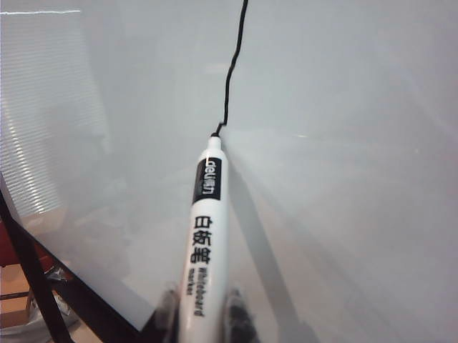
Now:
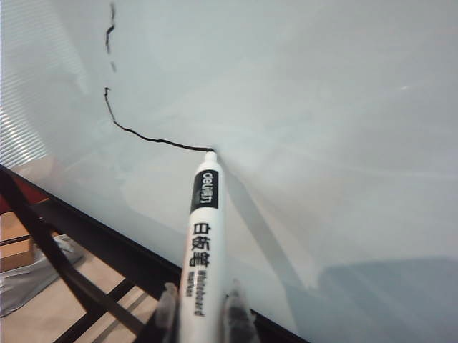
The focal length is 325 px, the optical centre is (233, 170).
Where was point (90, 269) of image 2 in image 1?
[82, 336]
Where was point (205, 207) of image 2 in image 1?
moved
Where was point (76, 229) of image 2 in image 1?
[97, 319]
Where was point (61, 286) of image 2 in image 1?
out of view
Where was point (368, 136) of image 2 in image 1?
out of view
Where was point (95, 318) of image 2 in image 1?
out of view
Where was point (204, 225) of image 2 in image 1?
moved
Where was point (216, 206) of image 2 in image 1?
moved
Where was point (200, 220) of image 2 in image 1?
moved
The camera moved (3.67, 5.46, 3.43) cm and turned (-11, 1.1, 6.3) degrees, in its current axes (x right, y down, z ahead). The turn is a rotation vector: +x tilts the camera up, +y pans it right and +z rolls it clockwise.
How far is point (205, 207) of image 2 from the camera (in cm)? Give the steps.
In image 1: it moved, so can't triangulate
Depth by eye ~ 12.1 cm
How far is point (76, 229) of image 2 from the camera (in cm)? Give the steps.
In image 1: (97, 319)
Lens distortion: small
Corrected for the turn = (97, 319) rotated by (11, -1.1, -6.3) degrees = (112, 263)
Disparity in x = 112 - 76 = 36 px
Pixels from centre = 112 - 233 = -121 px
Depth = (focal length * move right - pixels from centre * move ahead) / disparity = (325 * 3.67 - (-121) * 3.43) / 36 = (1192.75 - (-415.03)) / 36 = 1607.78 / 36 = 44.7 cm
